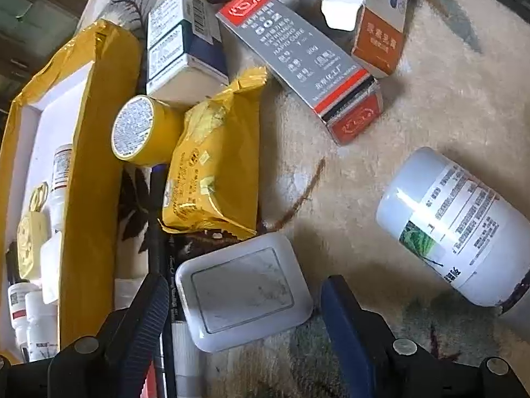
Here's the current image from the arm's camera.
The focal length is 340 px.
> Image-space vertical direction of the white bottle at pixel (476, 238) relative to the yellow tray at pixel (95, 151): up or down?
Down.
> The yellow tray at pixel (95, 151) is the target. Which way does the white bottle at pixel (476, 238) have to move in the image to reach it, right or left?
Left.
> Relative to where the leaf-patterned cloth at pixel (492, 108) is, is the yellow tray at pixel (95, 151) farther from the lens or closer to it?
Farther.
